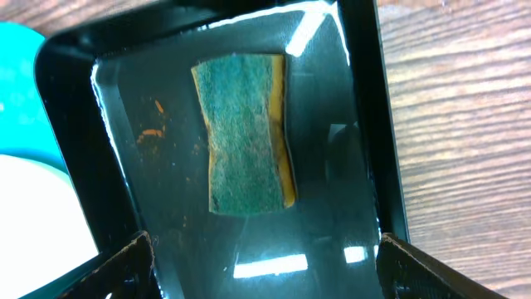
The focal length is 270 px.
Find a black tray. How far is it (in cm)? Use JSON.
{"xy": [332, 124], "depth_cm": 17.6}
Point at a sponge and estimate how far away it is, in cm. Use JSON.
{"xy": [246, 132], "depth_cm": 15.7}
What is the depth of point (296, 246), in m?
0.20
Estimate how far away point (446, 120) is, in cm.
17.1
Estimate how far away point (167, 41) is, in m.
0.18
